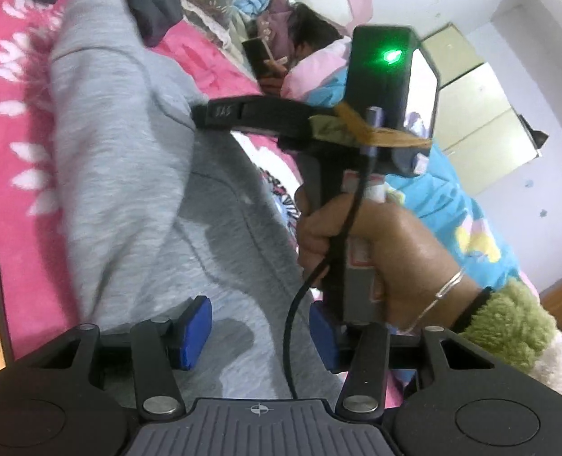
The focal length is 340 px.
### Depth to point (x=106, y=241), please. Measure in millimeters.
About 118 mm.

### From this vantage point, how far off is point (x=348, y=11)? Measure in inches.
About 45.3 in.

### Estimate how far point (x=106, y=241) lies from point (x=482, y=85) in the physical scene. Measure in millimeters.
About 2379 mm.

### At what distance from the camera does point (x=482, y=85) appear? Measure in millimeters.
About 1785 mm.

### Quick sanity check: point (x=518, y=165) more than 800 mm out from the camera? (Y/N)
Y.

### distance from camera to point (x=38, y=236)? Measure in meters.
About 0.114 m.

